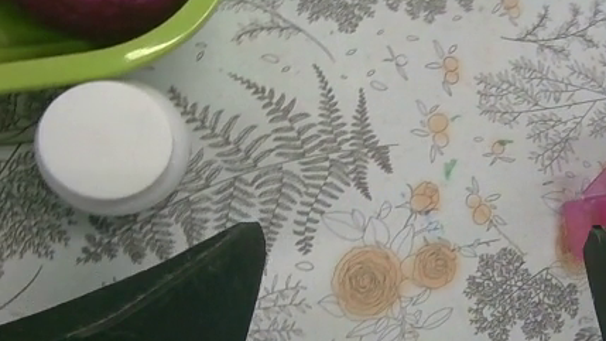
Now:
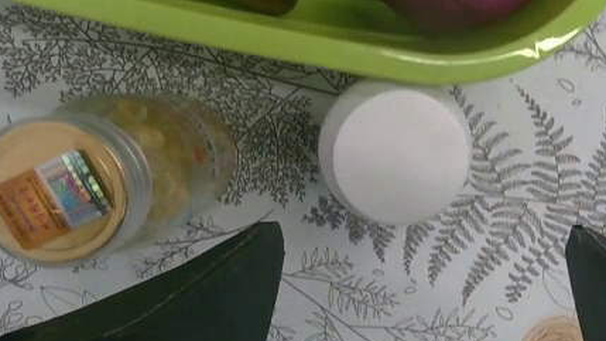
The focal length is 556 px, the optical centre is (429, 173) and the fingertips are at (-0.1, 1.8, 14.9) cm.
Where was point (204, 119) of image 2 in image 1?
out of view
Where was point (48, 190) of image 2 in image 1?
out of view
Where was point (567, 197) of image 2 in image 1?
[312, 148]
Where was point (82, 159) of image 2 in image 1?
out of view
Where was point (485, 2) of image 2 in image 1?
out of view
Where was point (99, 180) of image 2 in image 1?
out of view
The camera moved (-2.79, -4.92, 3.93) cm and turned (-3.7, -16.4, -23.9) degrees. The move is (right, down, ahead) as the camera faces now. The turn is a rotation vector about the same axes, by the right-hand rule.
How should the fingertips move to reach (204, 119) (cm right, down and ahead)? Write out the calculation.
In image 1: out of view, so can't triangulate
Depth by eye: about 20.5 cm
Right of the camera = (x - centre x) * depth / focal length = (204 - 429) * 20.5 / 556 = -8.3 cm
Down from the camera = (y - centre y) * depth / focal length = (119 - 173) * 20.5 / 556 = -2.0 cm
Offset = (right, down, depth) - fingertips = (-8.3, -2.0, 20.5) - (-0.1, 1.8, 14.9) = (-8.2, -3.8, 5.6) cm
Is that point where the fingertips would close? no
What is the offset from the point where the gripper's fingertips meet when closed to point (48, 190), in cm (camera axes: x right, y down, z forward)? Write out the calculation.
In image 1: out of view, so can't triangulate
Depth by eye: about 13.7 cm
Right of the camera = (x - centre x) * depth / focal length = (48 - 429) * 13.7 / 556 = -9.4 cm
Down from the camera = (y - centre y) * depth / focal length = (190 - 173) * 13.7 / 556 = 0.4 cm
Offset = (right, down, depth) - fingertips = (-9.4, 0.4, 13.7) - (-0.1, 1.8, 14.9) = (-9.3, -1.4, -1.2) cm
Is that point where the fingertips would close? no
